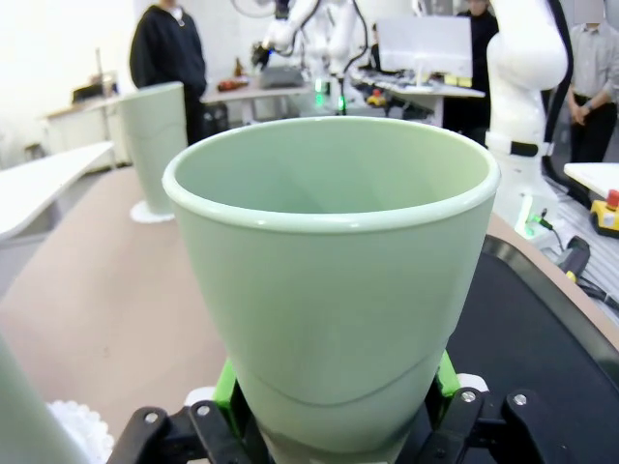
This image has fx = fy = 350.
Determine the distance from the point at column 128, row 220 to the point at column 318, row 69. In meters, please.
It comes to 2.231 meters.
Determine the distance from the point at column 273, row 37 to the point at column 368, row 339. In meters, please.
It comes to 2.012 meters.
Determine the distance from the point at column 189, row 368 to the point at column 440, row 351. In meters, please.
It comes to 0.191 meters.
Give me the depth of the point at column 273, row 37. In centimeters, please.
Roughly 172.2 centimeters from the viewpoint.
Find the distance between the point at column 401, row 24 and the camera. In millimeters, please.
About 1788 millimeters.
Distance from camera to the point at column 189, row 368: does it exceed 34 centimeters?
No
